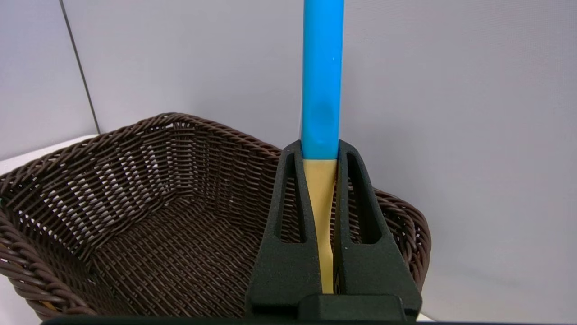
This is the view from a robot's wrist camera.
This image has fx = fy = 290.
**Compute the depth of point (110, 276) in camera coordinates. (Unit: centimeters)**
25.7

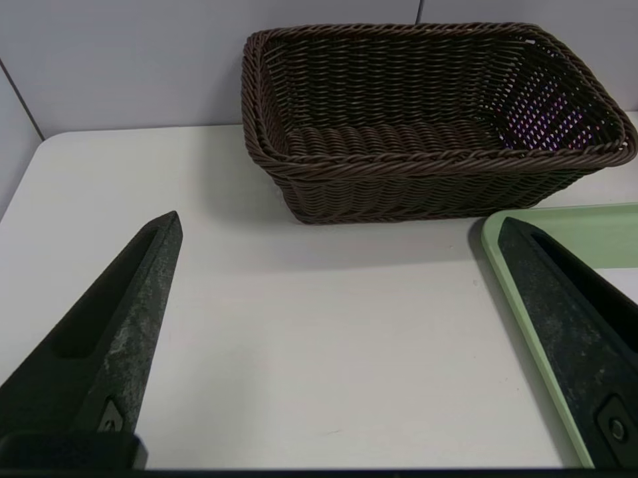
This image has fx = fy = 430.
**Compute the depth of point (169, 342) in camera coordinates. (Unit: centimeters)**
30.9

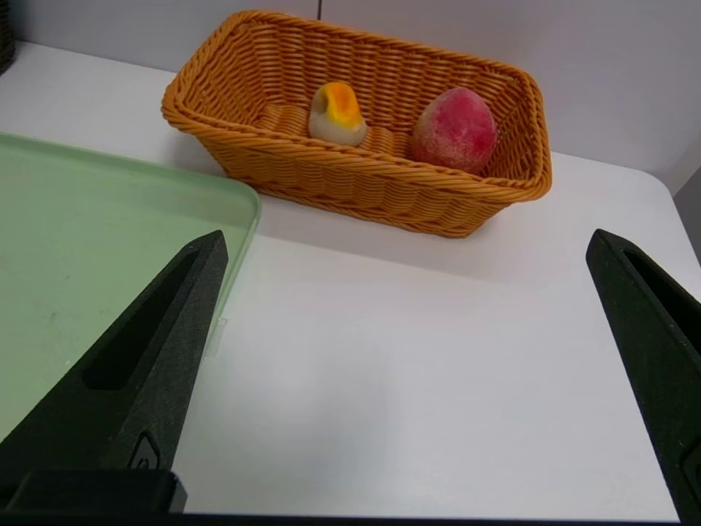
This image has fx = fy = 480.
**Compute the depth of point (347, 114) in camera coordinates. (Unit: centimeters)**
42.4

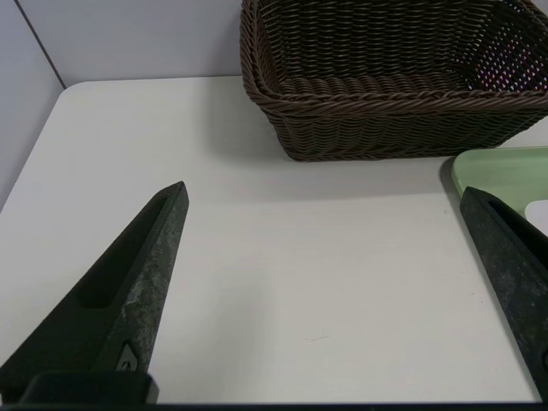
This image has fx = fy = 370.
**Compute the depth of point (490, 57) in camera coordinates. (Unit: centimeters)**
40.1

